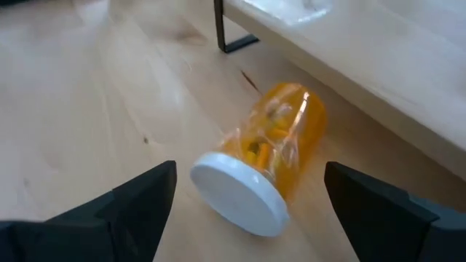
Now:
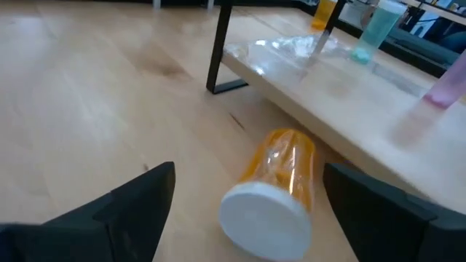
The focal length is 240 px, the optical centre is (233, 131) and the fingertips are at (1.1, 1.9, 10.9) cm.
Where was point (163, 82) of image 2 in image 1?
[176, 49]
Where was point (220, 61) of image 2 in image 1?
[223, 14]
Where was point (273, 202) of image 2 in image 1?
[237, 183]
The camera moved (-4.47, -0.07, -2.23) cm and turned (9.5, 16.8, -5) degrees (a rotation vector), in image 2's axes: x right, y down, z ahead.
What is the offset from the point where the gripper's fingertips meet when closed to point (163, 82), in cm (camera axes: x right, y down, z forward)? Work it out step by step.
In image 1: (176, 49)
Lens distortion: small
Without the rotation = (176, 49) rotated by (-9.5, -16.8, 5) degrees = (105, 77)
Shift in x = 105 - 163 = -58 px
Pixels from centre = 105 - 233 = -128 px
Depth = (focal length * move right - pixels from centre * move ahead) / shift = (240 * (-4.47) - (-128) * (-2.23)) / (-58) = (-1072.8 - 285.44) / (-58) = -1358.24 / (-58) = 23.4 cm
Right of the camera = (x - centre x) * depth / focal length = (163 - 233) * 23.4 / 240 = -6.8 cm
Down from the camera = (y - centre y) * depth / focal length = (82 - 131) * 23.4 / 240 = -4.8 cm
Offset = (right, down, depth) - fingertips = (-6.8, -4.8, 23.4) - (1.1, 1.9, 10.9) = (-7.9, -6.7, 12.5) cm
Would closing now pinch that exact spot? no
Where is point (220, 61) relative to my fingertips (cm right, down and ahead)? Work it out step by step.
In image 1: (223, 14)
Lens distortion: small
Without the rotation = (223, 14) rotated by (-9.5, -16.8, 5) degrees = (161, 52)
Shift in x = 161 - 220 = -59 px
Pixels from centre = 161 - 233 = -72 px
Depth = (focal length * move right - pixels from centre * move ahead) / shift = (240 * (-4.47) - (-72) * (-2.23)) / (-59) = (-1072.8 - 160.56) / (-59) = -1233.36 / (-59) = 20.9 cm
Right of the camera = (x - centre x) * depth / focal length = (220 - 233) * 20.9 / 240 = -1.1 cm
Down from the camera = (y - centre y) * depth / focal length = (61 - 131) * 20.9 / 240 = -6.1 cm
Offset = (right, down, depth) - fingertips = (-1.1, -6.1, 20.9) - (1.1, 1.9, 10.9) = (-2.2, -8.0, 10.0) cm
Would closing now pinch that exact spot? no
